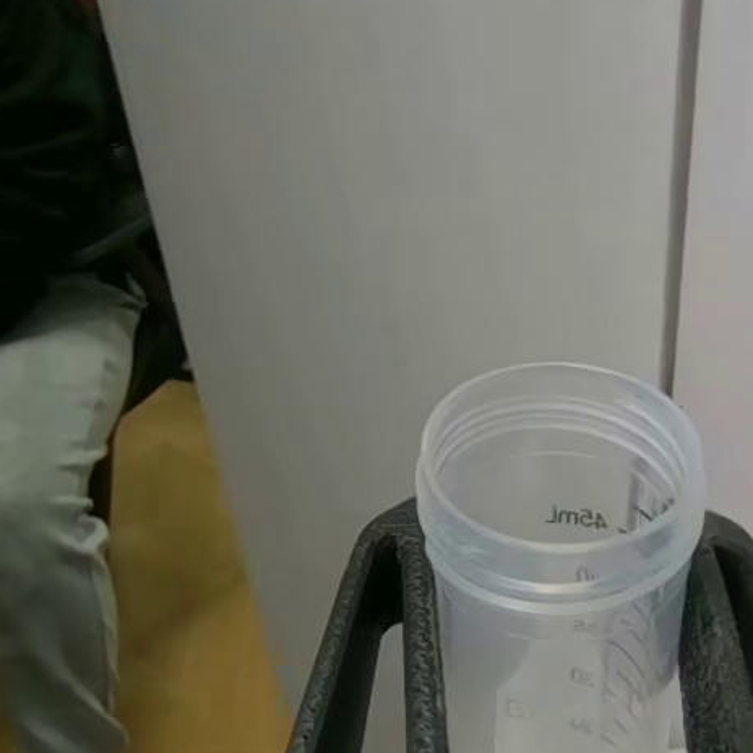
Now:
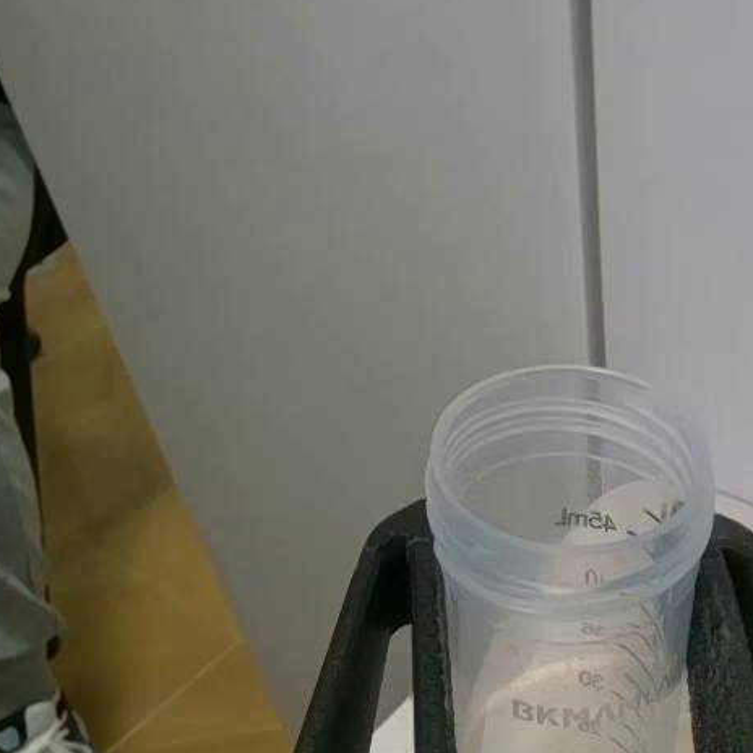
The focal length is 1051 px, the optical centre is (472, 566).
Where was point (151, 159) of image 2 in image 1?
[301, 434]
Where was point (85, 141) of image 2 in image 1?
[243, 404]
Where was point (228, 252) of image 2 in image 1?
[353, 507]
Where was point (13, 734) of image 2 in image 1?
out of view
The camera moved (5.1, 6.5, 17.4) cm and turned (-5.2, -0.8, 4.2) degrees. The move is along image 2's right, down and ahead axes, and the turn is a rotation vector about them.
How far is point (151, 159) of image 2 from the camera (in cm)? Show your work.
Match in image 1: (301, 434)
Lens distortion: small
With the camera's turn undone = (301, 434) rotated by (5.2, 0.8, -4.2) degrees = (301, 349)
Shift in y = 349 - 159 = 190 px
Pixels from centre = 349 - 566 = -217 px
Depth = (focal length × move down - pixels from centre × move ahead) / shift = (1051 × 6.5 - (-217) × 17.4) / 190 = (6831.5 - (-3775.8)) / 190 = 10607.3 / 190 = 55.8 cm
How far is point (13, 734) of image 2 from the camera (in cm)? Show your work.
Match in image 1: out of view, so can't triangulate
Depth ≈ 114.5 cm
